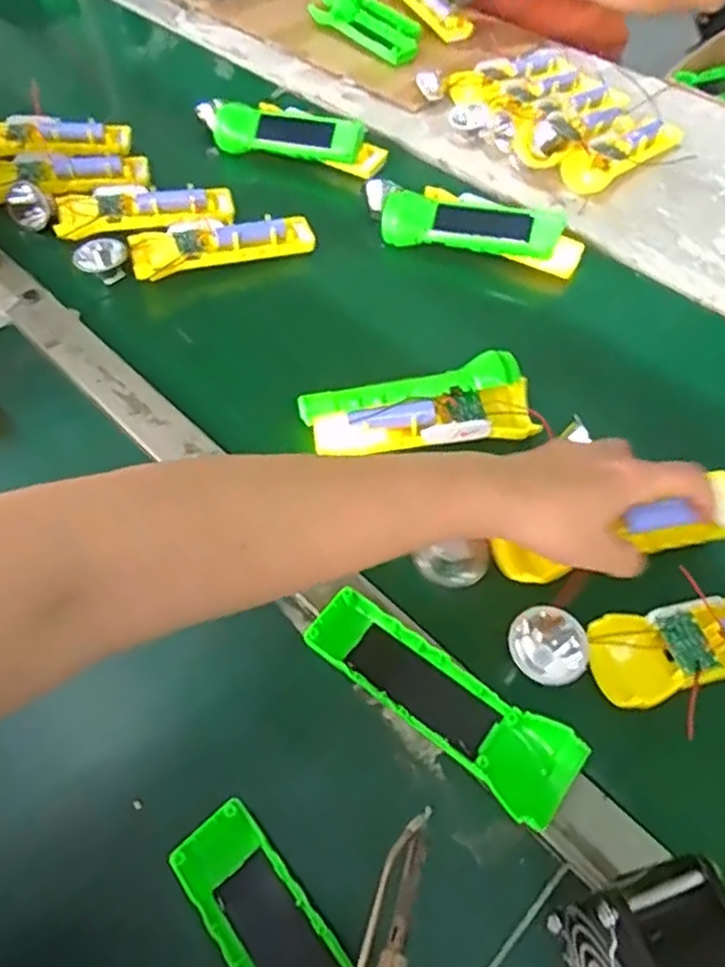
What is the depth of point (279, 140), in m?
0.710
